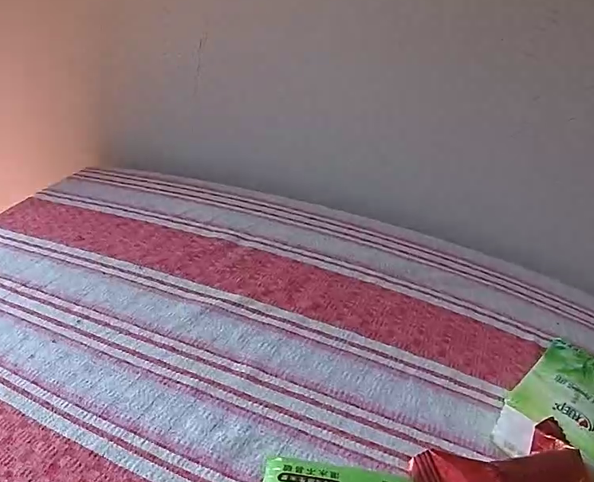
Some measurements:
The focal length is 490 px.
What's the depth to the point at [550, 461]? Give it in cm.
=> ~13.4 centimeters
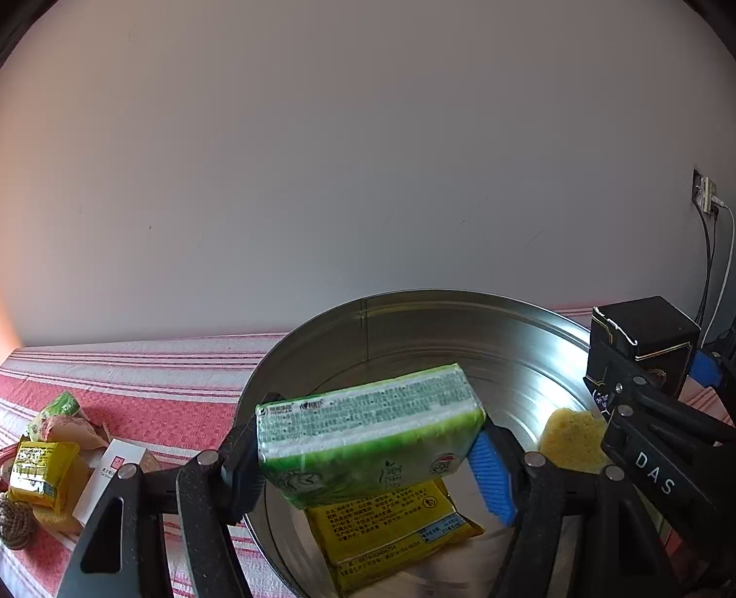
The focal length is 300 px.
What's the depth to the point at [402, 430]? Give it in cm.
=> ~8.2 centimeters
